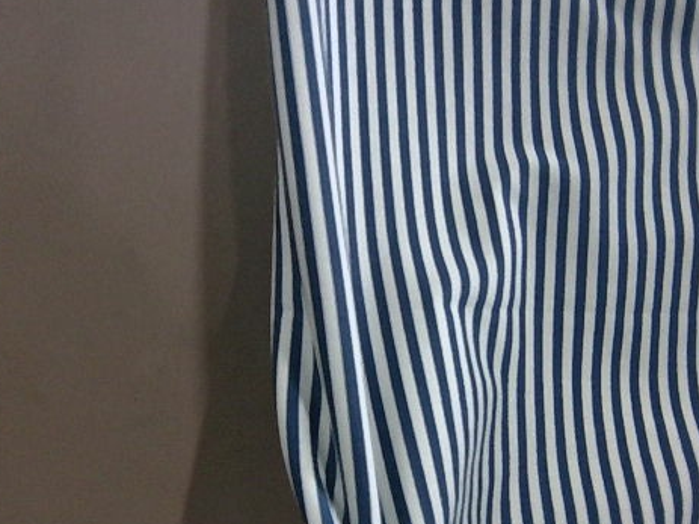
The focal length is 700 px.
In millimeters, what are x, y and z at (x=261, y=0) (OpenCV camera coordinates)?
(-28, -82, 223)

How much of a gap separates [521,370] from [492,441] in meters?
0.02

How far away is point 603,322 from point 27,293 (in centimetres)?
18.2

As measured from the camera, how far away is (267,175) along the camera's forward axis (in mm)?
219

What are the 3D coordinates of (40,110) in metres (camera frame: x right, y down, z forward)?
(-0.095, -0.046, 0.213)

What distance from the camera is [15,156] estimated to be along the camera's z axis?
21.1cm

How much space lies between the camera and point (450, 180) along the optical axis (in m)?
0.22

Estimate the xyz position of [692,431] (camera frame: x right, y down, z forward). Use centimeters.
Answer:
(11.4, 5.7, 23.8)

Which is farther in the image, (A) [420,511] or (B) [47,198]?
(B) [47,198]

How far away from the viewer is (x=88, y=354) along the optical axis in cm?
20.8

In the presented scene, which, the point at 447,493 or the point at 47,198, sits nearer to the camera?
the point at 447,493

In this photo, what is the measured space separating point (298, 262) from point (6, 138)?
0.344ft

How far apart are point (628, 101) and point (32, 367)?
20.9 cm

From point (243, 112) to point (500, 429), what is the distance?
0.420ft

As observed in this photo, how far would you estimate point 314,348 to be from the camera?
171mm

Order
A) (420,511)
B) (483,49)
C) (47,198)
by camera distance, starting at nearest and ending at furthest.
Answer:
1. (420,511)
2. (47,198)
3. (483,49)

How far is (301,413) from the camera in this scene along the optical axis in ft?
0.56

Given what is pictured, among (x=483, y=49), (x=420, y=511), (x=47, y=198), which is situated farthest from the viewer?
(x=483, y=49)

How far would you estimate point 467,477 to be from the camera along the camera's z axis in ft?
0.67

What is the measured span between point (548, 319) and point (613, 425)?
4.1 cm

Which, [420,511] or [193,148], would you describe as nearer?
[420,511]

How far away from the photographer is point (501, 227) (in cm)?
22.5

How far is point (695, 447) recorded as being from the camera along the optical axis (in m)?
0.24
